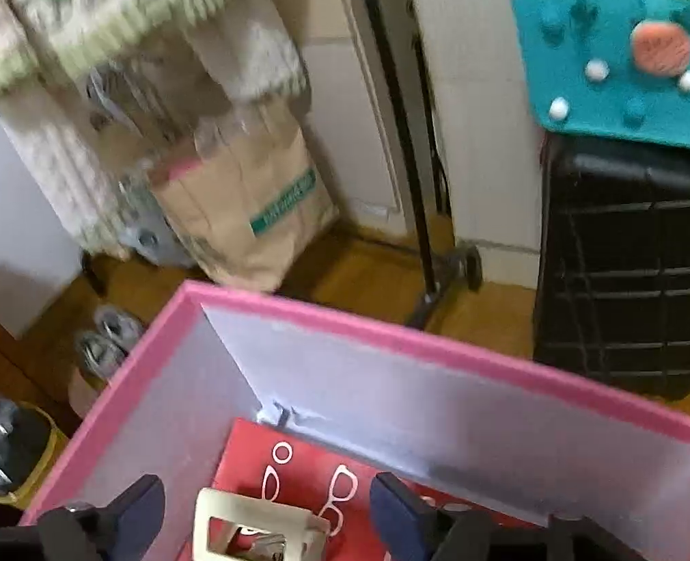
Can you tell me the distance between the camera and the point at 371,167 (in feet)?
4.000

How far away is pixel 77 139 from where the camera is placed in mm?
743

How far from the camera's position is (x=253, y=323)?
20.3 centimetres

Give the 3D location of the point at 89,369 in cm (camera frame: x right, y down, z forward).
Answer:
(-67.0, 22.1, 120.2)

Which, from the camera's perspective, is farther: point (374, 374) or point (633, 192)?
point (633, 192)

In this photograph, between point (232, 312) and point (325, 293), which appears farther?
point (325, 293)

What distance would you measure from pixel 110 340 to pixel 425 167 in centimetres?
93.4

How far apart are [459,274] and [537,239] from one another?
0.739 feet

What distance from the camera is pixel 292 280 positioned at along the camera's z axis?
130.8 centimetres

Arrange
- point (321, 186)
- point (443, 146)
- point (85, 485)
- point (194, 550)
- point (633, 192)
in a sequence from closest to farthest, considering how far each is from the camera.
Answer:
point (85, 485) < point (194, 550) < point (633, 192) < point (443, 146) < point (321, 186)

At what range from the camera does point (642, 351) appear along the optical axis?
76.4 centimetres

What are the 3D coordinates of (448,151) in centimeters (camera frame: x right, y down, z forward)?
(20.5, -25.4, 96.2)

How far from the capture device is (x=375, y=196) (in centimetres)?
128.7

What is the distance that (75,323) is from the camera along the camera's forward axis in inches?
54.35

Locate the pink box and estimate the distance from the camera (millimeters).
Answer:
(107, 430), 172 millimeters

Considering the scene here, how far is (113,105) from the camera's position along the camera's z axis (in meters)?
1.197

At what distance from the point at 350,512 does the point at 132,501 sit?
13.2 centimetres

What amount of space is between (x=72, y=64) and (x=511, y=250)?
910 millimetres
